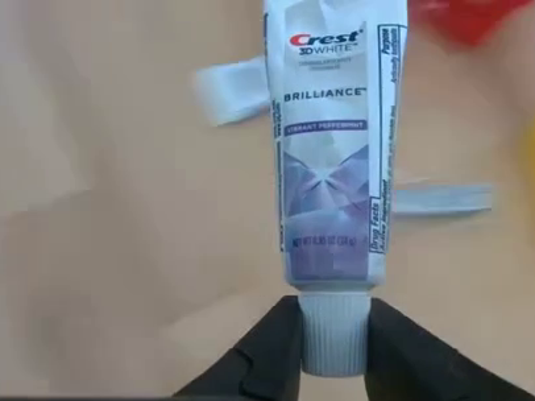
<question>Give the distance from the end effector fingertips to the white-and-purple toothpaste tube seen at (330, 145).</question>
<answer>44 millimetres</answer>
